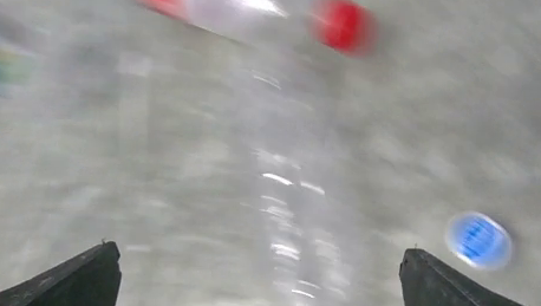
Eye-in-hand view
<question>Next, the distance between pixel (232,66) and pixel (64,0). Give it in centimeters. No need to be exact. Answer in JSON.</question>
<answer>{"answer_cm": 23}</answer>
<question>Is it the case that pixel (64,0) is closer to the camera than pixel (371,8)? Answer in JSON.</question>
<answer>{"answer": false}</answer>
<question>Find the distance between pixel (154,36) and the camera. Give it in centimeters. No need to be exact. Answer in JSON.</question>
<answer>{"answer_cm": 47}</answer>
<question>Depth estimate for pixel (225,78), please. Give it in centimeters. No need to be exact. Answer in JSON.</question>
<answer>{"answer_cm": 42}</answer>
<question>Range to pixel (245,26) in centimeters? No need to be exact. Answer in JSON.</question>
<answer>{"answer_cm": 40}</answer>
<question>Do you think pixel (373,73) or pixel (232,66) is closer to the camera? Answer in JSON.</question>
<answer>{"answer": "pixel (373,73)"}</answer>
